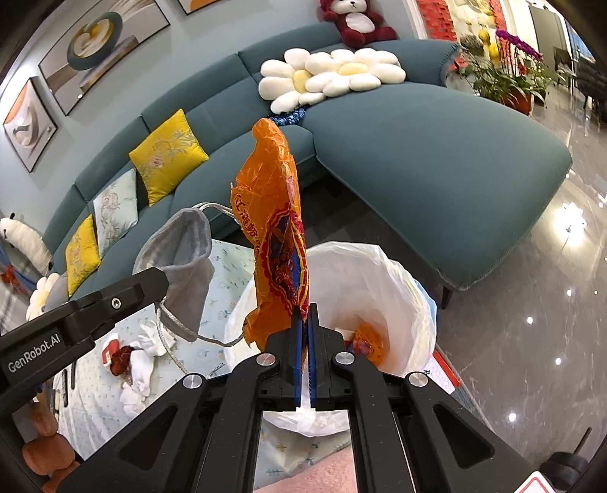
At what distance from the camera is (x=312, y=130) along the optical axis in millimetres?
857

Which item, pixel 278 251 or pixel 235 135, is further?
pixel 235 135

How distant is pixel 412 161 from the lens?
1.572ft

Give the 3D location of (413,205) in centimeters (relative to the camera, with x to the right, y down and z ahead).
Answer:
(23.0, -10.4, 45.4)

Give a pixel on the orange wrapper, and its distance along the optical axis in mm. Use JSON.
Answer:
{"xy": [276, 235], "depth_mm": 130}

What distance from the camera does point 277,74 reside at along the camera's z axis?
3.402 ft

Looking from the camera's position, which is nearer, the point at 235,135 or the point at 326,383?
the point at 326,383

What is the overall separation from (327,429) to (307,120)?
1056 millimetres

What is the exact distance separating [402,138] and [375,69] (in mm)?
696

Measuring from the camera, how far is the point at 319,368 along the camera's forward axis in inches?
3.10

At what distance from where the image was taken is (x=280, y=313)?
0.454 ft

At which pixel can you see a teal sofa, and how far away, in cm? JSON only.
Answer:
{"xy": [398, 125], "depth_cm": 58.0}

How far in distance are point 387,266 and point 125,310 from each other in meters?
0.278

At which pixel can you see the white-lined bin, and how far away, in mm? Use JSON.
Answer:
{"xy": [401, 288], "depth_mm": 268}

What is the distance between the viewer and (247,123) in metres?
1.149

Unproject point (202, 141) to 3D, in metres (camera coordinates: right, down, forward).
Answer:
(-0.572, -0.636, 1.119)

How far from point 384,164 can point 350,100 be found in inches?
21.32

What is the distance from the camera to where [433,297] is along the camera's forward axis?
66.8 centimetres

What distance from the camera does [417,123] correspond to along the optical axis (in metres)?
0.549

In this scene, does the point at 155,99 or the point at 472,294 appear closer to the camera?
the point at 472,294
